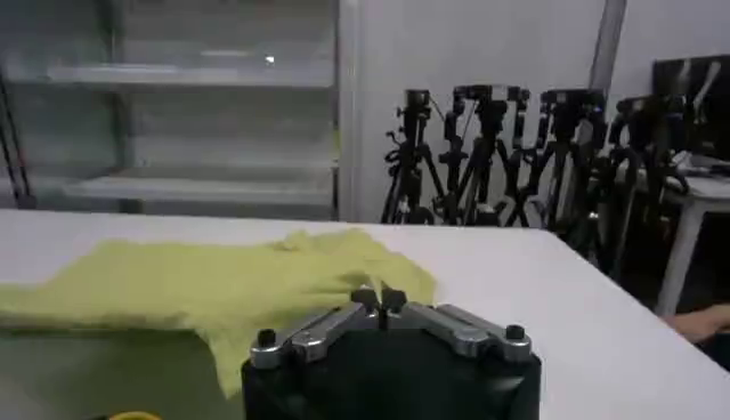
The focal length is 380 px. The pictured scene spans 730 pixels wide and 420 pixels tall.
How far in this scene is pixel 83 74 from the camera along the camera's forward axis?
1.144m

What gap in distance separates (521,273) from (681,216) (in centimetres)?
106.2

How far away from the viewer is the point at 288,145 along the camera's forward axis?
153.8cm

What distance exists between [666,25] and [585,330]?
178.3 cm

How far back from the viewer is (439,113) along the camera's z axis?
168.4 centimetres

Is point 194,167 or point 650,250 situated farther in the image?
point 194,167

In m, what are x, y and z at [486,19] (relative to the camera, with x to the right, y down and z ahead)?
(0.492, -0.830, 1.580)

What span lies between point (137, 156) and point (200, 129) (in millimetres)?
298

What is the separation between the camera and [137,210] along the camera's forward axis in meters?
1.600

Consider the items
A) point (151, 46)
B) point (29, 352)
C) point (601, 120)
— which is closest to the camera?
point (29, 352)

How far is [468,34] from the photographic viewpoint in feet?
5.242

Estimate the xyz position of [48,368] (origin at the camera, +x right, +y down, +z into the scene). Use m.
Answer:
(-0.288, 0.135, 0.336)

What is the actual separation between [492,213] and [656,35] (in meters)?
1.092

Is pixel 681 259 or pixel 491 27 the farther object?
pixel 491 27

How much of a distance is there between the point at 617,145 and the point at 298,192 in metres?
1.224

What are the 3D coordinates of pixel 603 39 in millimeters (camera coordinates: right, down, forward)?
(995, -755, 1588)

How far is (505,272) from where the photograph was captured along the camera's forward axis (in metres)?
0.554

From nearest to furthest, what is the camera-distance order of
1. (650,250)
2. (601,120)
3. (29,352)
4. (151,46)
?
1. (29,352)
2. (601,120)
3. (650,250)
4. (151,46)

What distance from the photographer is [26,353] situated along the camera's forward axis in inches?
13.99

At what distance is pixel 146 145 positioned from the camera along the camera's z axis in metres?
1.548

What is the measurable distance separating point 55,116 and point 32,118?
0.080m

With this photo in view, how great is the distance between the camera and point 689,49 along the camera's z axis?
1590 mm
